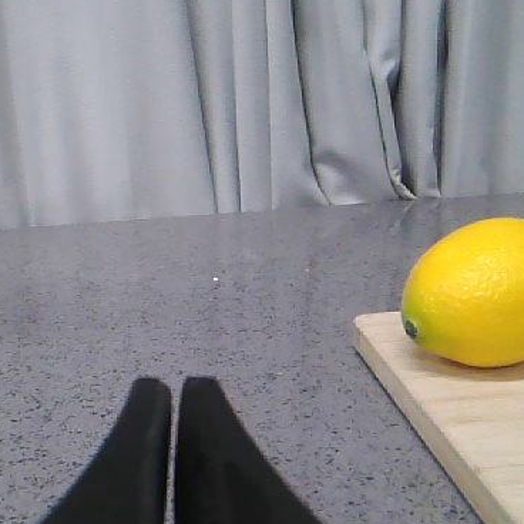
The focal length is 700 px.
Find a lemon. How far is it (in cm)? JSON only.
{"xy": [496, 292], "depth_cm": 29.9}
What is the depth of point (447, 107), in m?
0.71
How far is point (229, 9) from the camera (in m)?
0.68
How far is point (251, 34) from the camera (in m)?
0.67
